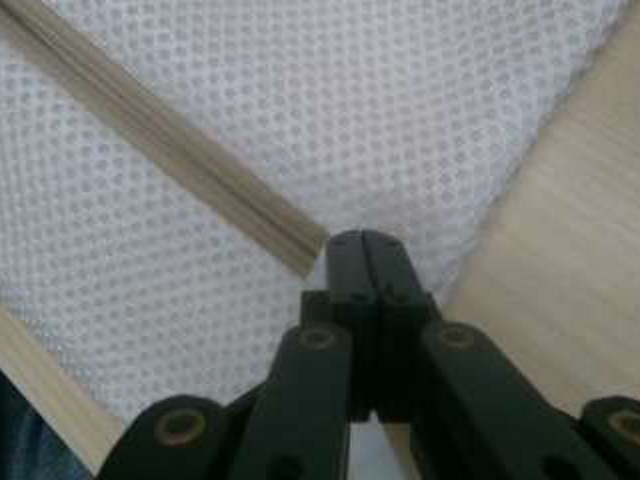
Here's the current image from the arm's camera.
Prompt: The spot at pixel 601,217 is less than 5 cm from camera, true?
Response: nope

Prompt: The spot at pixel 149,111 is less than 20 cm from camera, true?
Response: yep

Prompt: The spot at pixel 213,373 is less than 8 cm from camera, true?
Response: nope

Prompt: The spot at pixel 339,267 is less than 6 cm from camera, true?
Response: nope

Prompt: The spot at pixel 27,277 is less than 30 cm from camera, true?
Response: yep

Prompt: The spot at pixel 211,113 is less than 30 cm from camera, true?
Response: yep

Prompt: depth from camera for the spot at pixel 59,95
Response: about 12.7 cm

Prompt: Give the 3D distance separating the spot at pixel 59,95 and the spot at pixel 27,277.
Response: about 5.4 cm

